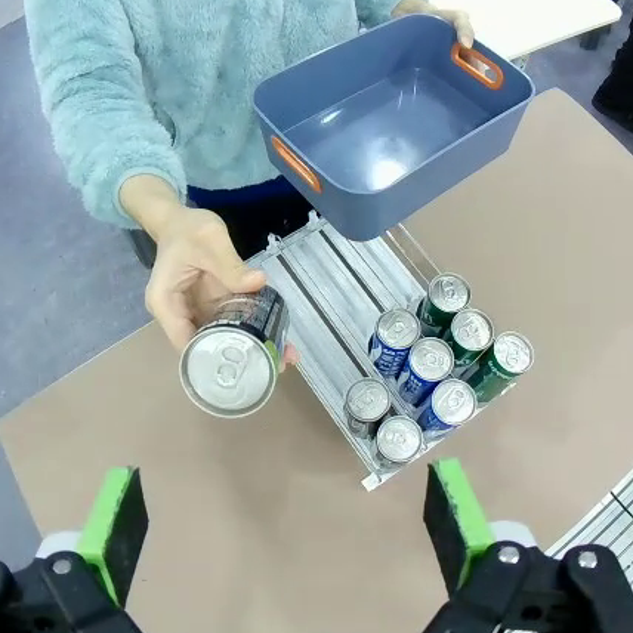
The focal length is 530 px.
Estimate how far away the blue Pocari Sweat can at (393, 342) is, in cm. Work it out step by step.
Real size: about 4.2 cm
Endpoints: (375, 333), (408, 349)
Size in the image = sqrt((408 - 375)^2 + (349 - 333)^2) = 37 px
Depth = focal length * real size / size in the image = 530 * 4.2 / 37 = 60.2 cm
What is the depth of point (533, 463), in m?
0.657
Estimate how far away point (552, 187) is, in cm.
81.3
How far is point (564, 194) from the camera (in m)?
0.807
